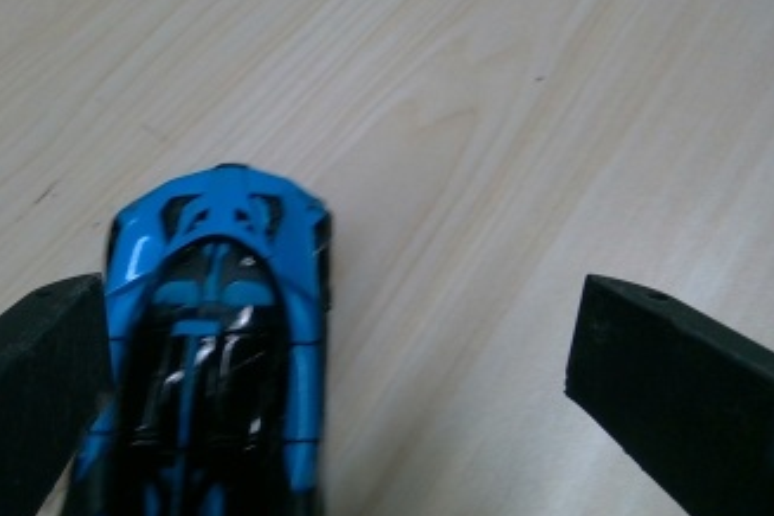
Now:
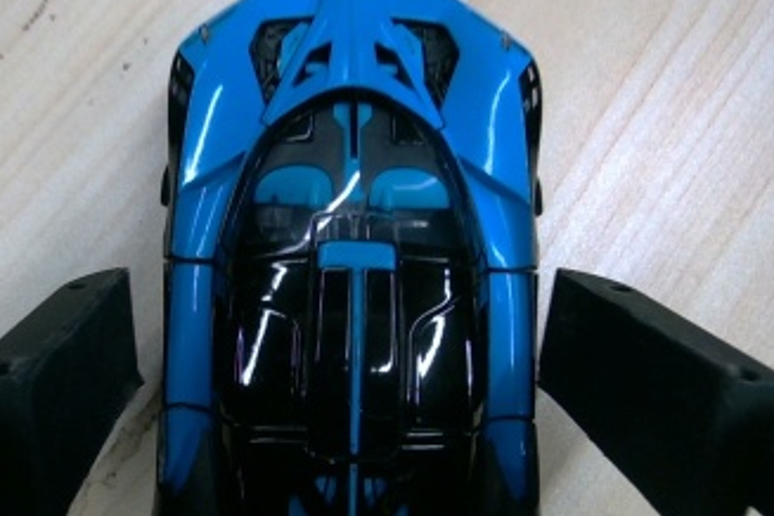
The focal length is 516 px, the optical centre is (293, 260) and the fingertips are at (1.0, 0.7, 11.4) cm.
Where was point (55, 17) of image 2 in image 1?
[56, 195]
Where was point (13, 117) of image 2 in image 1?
[20, 256]
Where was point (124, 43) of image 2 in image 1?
[97, 210]
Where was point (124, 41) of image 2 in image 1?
[97, 209]
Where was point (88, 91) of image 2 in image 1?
[71, 239]
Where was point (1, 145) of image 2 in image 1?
[10, 274]
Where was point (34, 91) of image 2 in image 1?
[36, 240]
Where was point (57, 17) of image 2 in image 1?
[58, 195]
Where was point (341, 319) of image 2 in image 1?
[178, 364]
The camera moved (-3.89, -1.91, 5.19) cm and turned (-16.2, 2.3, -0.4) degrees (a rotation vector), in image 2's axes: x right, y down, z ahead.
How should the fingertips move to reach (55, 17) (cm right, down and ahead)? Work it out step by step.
In image 1: (56, 195)
Lens distortion: small
With the camera's turn undone = (56, 195) rotated by (16.2, -2.3, 0.4) degrees = (10, 32)
Shift in x = 10 − 55 = -45 px
Pixels from centre = 10 − 293 = -283 px
Depth = (focal length × move right − pixels from centre × move ahead) / shift = (516 × (-3.89) − (-283) × 5.19) / (-45) = (-2007.24 − (-1468.77)) / (-45) = -538.47 / (-45) = 12.0 cm
Right of the camera = (x − centre x) × depth / focal length = (55 − 293) × 12.0 / 516 = -5.5 cm
Down from the camera = (y − centre y) × depth / focal length = (17 − 260) × 12.0 / 516 = -5.7 cm
From the fingertips = (right, down, depth) − fingertips = (-5.5, -5.7, 12.0) − (1.0, 0.7, 11.4) = (-6.5, -6.4, 0.6) cm
Between the fingers? no
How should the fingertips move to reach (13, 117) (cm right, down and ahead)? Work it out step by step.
In image 1: (20, 256)
Lens distortion: small
With the camera's turn undone = (20, 256) rotated by (16.2, -2.3, 0.4) degrees = (-20, 102)
Shift in x = -20 − 13 = -33 px
Pixels from centre = -20 − 293 = -313 px
Depth = (focal length × move right − pixels from centre × move ahead) / shift = (516 × (-3.89) − (-313) × 5.19) / (-33) = (-2007.24 − (-1624.47)) / (-33) = -382.77 / (-33) = 11.6 cm
Right of the camera = (x − centre x) × depth / focal length = (13 − 293) × 11.6 / 516 = -6.3 cm
Down from the camera = (y − centre y) × depth / focal length = (117 − 260) × 11.6 / 516 = -3.2 cm
From the fingertips = (right, down, depth) − fingertips = (-6.3, -3.2, 11.6) − (1.0, 0.7, 11.4) = (-7.3, -3.9, 0.2) cm
Between the fingers? no
